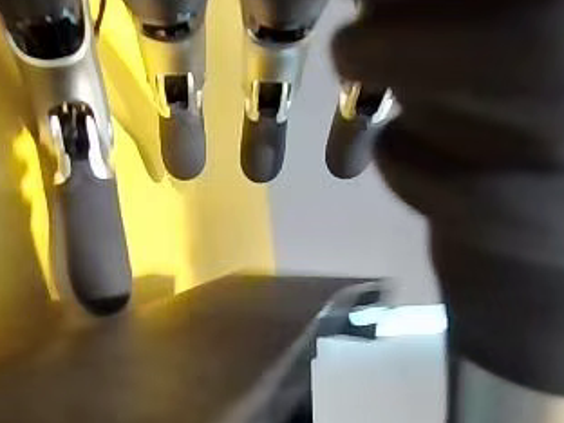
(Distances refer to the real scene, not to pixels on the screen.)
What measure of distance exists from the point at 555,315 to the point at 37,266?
0.096 m

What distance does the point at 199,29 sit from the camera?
12.4 cm

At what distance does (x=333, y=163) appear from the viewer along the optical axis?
5.70 inches

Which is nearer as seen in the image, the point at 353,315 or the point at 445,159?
the point at 445,159

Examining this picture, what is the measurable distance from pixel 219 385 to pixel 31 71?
0.058 meters

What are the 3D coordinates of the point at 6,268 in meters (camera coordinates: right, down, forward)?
(-0.057, 0.012, 0.109)

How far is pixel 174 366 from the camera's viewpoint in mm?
85

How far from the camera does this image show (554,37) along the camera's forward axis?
0.208ft

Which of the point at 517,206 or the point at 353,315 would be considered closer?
the point at 517,206

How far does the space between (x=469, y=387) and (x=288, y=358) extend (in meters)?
0.030

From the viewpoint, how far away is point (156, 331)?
9.7 cm

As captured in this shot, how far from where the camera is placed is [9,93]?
0.432 feet

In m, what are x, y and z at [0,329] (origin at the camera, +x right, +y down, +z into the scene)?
(-0.055, 0.023, 0.101)

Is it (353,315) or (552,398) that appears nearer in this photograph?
(552,398)

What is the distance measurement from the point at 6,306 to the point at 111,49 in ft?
0.338

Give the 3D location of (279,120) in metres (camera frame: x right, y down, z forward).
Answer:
(-0.001, -0.022, 0.138)

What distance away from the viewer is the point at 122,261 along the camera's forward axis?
111 mm

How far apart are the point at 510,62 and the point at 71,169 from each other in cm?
7.1

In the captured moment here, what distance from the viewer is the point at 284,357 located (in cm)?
9.2

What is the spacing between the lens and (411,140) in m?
0.064

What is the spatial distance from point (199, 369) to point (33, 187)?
0.247ft
